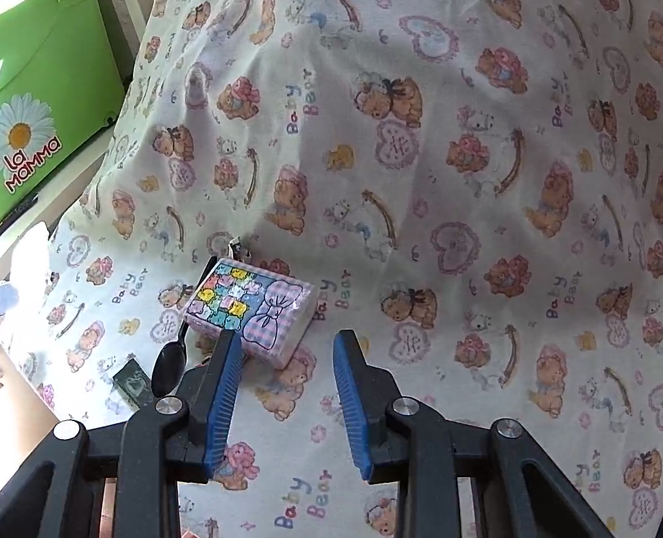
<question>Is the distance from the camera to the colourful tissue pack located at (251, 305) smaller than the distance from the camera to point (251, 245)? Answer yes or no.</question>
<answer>yes</answer>
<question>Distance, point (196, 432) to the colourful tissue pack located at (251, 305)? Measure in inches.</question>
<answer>About 5.4 inches.</answer>
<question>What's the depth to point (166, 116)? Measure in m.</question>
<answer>0.223 meters.</answer>
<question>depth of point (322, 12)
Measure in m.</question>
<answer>I'd estimate 0.156 meters.</answer>
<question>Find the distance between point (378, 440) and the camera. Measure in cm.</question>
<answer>Estimated at 7.4 centimeters.</answer>
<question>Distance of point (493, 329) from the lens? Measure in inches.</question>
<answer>Looks like 8.3 inches.</answer>
